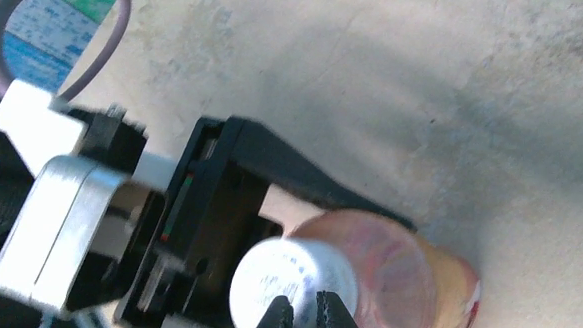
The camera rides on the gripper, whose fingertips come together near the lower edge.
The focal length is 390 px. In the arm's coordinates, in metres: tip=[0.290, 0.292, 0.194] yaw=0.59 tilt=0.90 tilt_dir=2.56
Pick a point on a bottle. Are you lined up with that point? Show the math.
Bottle: at (409, 294)
Where the gripper would land if lowered vertically: (310, 315)
Gap right in the picture ≈ 0.015 m
Gap up in the picture ≈ 0.007 m
Picture right, in the arm's axes = (cos(yaw), sin(yaw)) = (cos(0.59), sin(0.59)) = (0.831, 0.556)
Picture up, in the arm's axes = (-sin(yaw), cos(yaw)) = (-0.556, 0.831)
Move = gap right · picture right + gap up · picture up = 0.015 · (0.831, 0.556) + 0.007 · (-0.556, 0.831) = (0.009, 0.014) m
Goal = tip + move = (0.290, 0.292) + (0.009, 0.014) = (0.299, 0.306) m
Length of the move = √(0.009² + 0.014²) = 0.017 m
Lined up (within 0.02 m)? 0.017 < 0.02, so yes
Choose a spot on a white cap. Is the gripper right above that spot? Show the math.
White cap: at (291, 268)
Where the gripper would land if lowered vertically: (310, 315)
Gap right in the picture ≈ -0.005 m
Gap up in the picture ≈ 0.012 m
Picture right, in the arm's axes = (cos(yaw), sin(yaw)) = (cos(0.59), sin(0.59)) = (0.831, 0.556)
Picture up, in the arm's axes = (-sin(yaw), cos(yaw)) = (-0.556, 0.831)
Move = gap right · picture right + gap up · picture up = -0.005 · (0.831, 0.556) + 0.012 · (-0.556, 0.831) = (-0.011, 0.007) m
Goal = tip + move = (0.290, 0.292) + (-0.011, 0.007) = (0.279, 0.299) m
Length of the move = √((-0.011)² + 0.007²) = 0.013 m
Lined up (within 0.02 m)? 0.013 < 0.02, so yes
